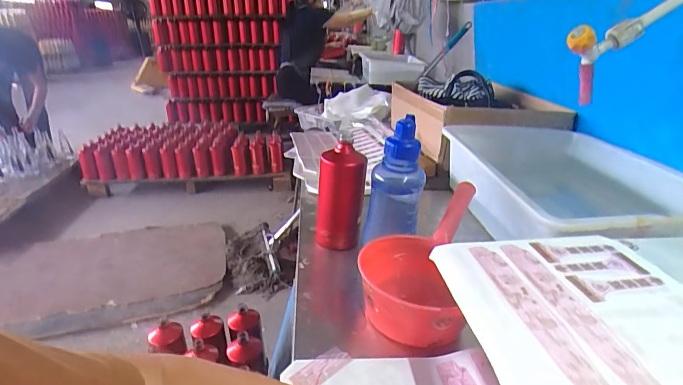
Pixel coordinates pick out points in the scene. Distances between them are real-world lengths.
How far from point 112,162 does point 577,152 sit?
2389 mm

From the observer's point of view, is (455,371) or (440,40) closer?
(455,371)

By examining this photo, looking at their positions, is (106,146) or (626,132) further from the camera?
(106,146)

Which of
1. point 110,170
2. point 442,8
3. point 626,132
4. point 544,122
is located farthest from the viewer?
point 110,170

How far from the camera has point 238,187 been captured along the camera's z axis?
8.380ft

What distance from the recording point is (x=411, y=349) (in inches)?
21.09

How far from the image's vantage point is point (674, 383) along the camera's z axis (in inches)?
13.97

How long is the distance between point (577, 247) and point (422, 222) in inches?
15.26

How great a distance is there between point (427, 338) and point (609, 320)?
0.662 feet

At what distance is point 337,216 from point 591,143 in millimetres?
719

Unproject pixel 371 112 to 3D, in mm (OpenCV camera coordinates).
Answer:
(164, -432, 2242)

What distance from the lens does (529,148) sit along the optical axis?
1.092 meters

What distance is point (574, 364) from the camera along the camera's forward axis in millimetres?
376

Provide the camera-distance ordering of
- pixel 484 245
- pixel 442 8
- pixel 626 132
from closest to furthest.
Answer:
pixel 484 245 < pixel 626 132 < pixel 442 8

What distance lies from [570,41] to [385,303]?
569 mm

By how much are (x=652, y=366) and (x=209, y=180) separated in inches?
96.40

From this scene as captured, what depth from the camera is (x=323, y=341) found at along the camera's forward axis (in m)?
0.535

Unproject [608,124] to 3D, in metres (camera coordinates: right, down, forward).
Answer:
(0.647, -0.165, 1.005)

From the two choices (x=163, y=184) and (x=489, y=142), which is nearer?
(x=489, y=142)

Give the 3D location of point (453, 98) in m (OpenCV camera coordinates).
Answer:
(0.410, -0.344, 1.524)

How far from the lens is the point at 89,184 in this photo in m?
2.520

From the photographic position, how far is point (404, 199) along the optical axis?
0.676m

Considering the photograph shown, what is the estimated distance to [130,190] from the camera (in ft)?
8.169
